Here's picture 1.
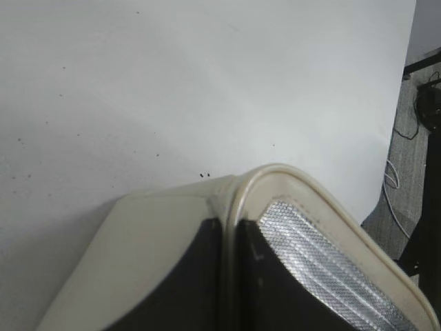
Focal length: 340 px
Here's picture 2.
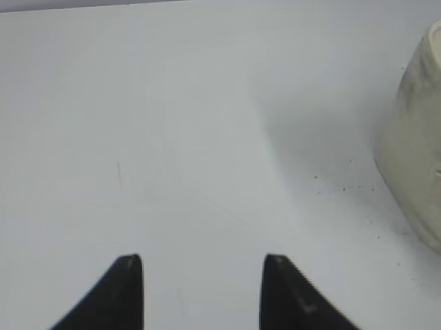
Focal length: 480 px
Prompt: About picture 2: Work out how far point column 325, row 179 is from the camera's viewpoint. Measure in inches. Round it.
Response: about 19 inches

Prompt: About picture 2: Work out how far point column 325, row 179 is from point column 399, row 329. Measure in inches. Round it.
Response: about 6 inches

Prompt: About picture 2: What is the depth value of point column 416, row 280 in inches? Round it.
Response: about 16 inches

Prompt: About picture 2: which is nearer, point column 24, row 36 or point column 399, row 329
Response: point column 399, row 329

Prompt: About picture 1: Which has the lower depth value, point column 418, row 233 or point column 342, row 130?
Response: point column 342, row 130

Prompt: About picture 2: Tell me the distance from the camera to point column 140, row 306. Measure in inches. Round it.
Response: about 4 inches

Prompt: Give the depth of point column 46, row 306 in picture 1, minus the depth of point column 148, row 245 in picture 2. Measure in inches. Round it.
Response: -8 inches

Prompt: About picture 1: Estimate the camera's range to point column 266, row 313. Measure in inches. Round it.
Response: about 3 inches

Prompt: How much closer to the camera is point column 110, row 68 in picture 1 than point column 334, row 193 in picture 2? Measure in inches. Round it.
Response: 8 inches

